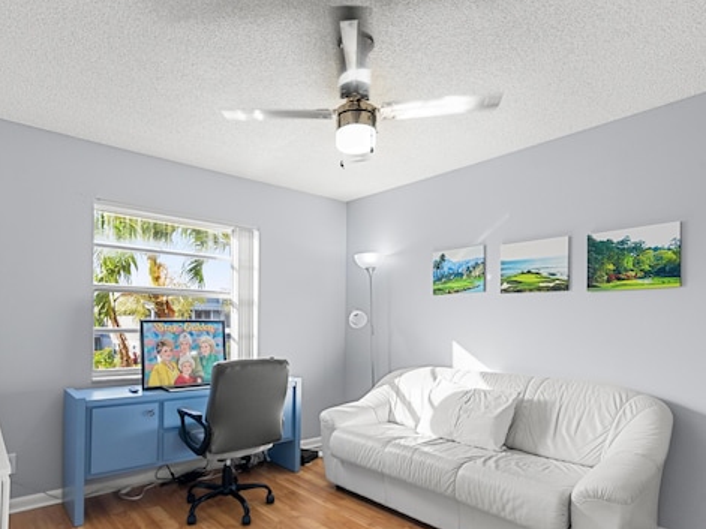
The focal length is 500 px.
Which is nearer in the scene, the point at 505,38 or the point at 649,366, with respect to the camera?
the point at 505,38

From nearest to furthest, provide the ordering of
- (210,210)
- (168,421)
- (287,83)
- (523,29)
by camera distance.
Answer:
(523,29) < (287,83) < (168,421) < (210,210)

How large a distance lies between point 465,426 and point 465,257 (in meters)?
1.39

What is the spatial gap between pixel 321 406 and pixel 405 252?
169 centimetres

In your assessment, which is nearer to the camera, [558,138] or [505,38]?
[505,38]

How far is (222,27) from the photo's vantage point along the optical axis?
216cm

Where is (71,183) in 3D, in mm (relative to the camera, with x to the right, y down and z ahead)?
(-1965, -562, 3385)

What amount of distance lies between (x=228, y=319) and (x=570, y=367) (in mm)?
2721

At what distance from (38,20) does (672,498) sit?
399cm

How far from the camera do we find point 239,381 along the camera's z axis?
3020 mm

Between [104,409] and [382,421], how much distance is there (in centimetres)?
200

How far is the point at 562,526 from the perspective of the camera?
91.8 inches

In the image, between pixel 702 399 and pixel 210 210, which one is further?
pixel 210 210

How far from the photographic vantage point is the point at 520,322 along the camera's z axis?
368cm

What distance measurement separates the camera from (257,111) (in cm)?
238

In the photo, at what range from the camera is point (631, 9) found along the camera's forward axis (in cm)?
212

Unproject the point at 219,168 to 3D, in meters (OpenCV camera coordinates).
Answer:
(-1.11, -0.79, 4.12)

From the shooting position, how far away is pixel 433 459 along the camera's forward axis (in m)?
2.89

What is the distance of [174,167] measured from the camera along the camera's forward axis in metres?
3.94

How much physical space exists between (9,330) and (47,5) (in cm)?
204

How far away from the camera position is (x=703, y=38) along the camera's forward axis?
235 centimetres

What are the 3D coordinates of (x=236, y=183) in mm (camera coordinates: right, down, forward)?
(-1027, -702, 4332)

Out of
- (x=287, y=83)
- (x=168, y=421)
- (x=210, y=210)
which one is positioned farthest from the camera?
(x=210, y=210)
